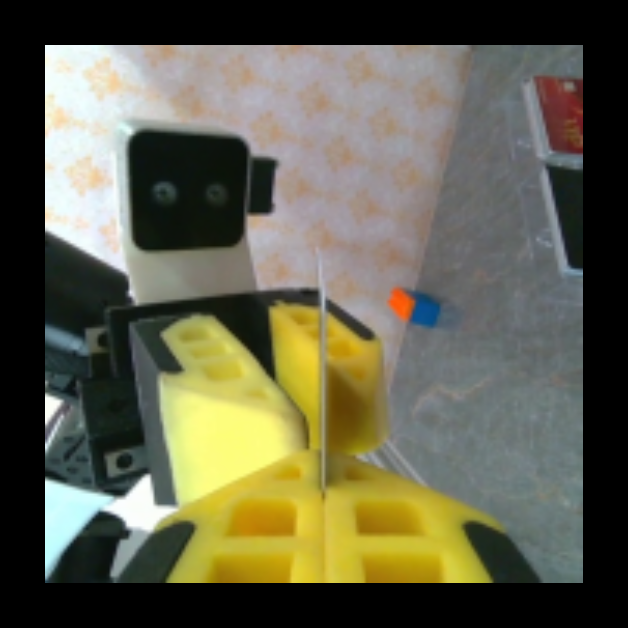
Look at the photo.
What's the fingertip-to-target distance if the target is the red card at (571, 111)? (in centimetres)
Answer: 34.8
